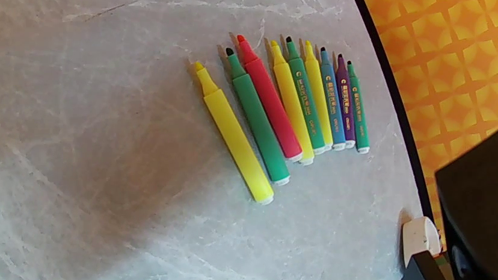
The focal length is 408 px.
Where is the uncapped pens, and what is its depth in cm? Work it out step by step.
Location: (290, 108)
Endpoints: (273, 41), (310, 163)
Size in pixels = √((310 − 273)² + (163 − 41)²) = 127 px
Real size ≈ 12.3 cm
Depth = focal length × real size ÷ size in pixels = 408 × 12.3 ÷ 127 = 39.5 cm
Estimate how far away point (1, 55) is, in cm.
20.5
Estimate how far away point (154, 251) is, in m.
0.245
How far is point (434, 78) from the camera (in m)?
0.636
